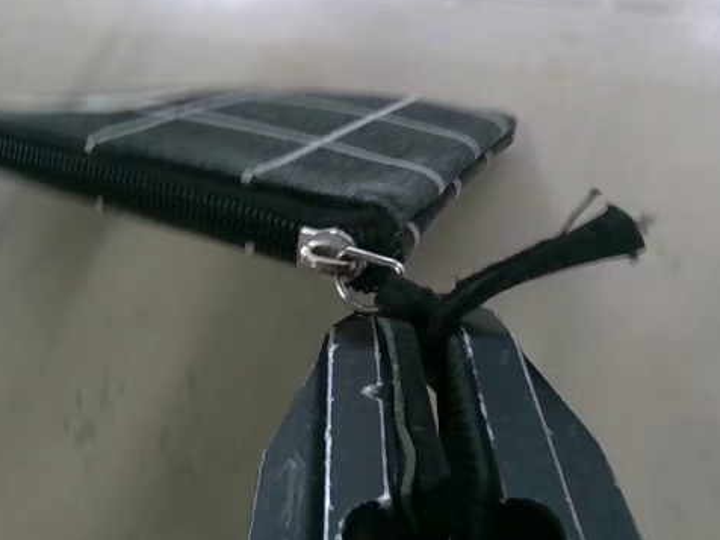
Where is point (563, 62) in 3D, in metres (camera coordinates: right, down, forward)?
(0.069, -0.071, 0.202)

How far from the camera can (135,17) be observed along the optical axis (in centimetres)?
27.8

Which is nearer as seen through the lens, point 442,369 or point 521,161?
point 442,369

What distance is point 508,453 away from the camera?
0.06 meters

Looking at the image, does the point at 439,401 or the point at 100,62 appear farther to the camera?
the point at 100,62

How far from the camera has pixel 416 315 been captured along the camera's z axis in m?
0.08

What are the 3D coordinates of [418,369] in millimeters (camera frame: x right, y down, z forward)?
(7, 12, 72)

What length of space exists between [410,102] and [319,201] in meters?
0.12

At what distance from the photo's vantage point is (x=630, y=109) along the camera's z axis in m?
0.19

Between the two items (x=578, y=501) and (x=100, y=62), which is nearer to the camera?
(x=578, y=501)

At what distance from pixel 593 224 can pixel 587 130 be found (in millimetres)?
114

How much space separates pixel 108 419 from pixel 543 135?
16.8cm

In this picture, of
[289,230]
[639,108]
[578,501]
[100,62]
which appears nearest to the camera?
[578,501]

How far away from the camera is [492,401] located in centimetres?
6.7

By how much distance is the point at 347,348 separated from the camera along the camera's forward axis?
0.247ft

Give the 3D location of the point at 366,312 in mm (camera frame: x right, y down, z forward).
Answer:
(1, 6, 84)

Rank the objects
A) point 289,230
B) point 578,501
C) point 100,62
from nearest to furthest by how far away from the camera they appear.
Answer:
point 578,501 → point 289,230 → point 100,62

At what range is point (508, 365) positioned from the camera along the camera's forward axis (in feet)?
0.24

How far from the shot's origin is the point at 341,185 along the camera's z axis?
9.9 cm

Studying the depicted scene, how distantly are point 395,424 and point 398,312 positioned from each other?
0.02 meters

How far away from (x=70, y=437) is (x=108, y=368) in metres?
0.03

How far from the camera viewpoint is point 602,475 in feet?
0.20

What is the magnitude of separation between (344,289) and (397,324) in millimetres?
11
